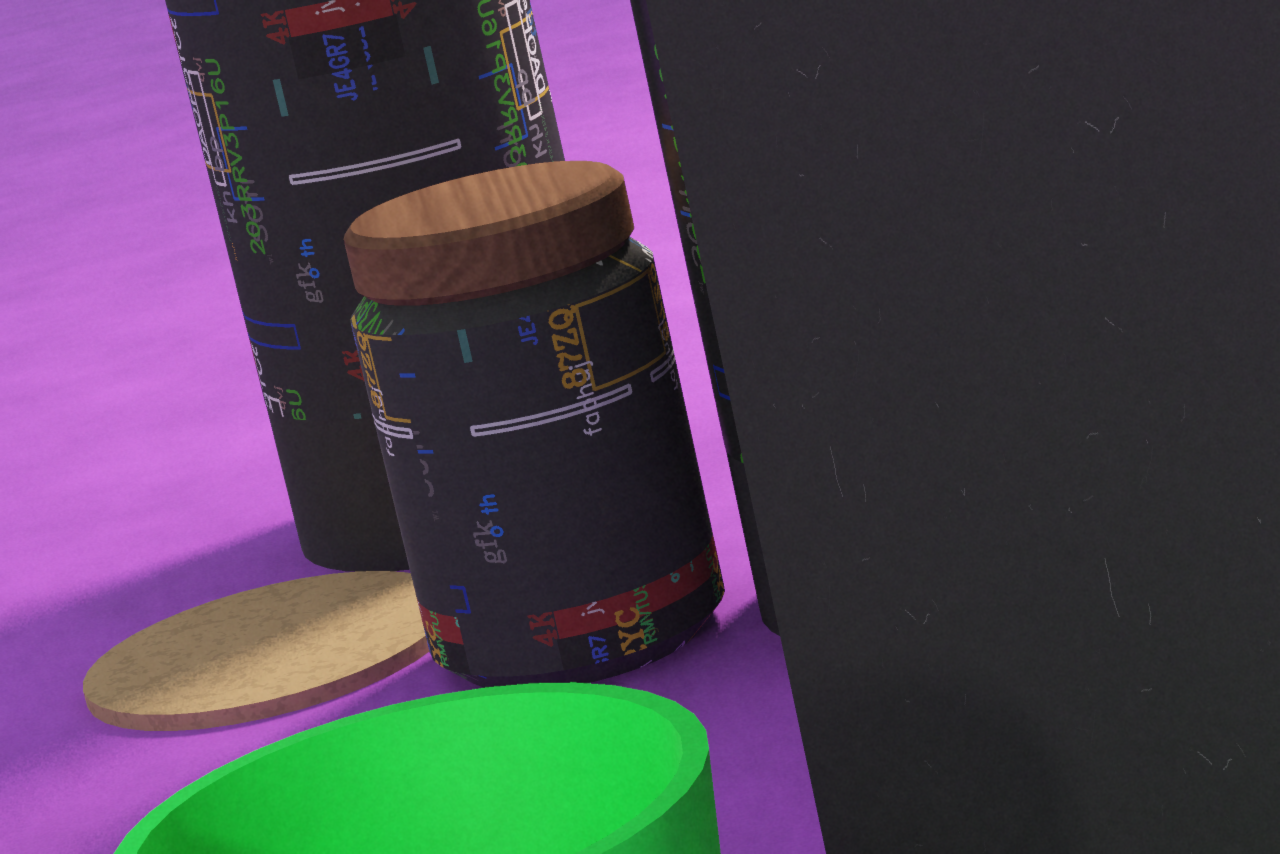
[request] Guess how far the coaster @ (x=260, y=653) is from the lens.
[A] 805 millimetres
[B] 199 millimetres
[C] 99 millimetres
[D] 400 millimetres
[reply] A
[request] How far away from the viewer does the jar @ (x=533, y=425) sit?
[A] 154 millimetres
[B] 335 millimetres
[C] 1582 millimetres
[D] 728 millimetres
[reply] D
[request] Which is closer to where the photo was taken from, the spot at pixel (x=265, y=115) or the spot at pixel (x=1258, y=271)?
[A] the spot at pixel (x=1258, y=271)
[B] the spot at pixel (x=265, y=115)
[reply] A
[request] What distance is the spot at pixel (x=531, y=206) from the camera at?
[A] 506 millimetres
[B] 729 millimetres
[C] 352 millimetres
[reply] B
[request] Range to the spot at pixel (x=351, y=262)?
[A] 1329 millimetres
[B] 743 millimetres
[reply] B
